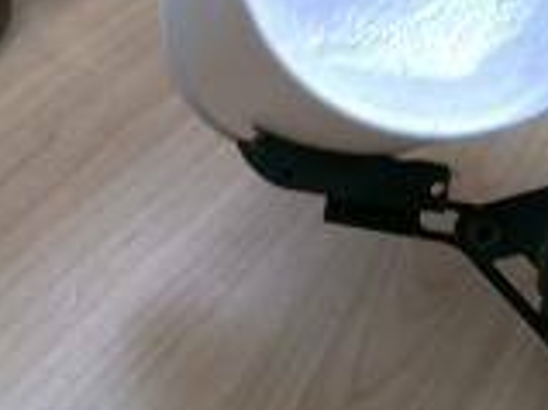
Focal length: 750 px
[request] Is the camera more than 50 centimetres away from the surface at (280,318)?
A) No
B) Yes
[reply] A
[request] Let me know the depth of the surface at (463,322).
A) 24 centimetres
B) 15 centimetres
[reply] A
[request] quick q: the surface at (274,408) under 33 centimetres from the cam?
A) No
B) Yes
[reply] B
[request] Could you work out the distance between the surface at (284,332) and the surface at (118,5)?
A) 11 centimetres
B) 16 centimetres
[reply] B
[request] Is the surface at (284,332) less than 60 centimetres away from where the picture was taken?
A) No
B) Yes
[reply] B
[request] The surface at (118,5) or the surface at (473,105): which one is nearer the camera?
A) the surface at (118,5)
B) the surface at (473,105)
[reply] B
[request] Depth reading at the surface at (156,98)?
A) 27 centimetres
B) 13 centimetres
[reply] A
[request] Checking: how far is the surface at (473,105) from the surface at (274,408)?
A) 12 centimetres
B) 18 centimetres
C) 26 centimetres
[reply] A
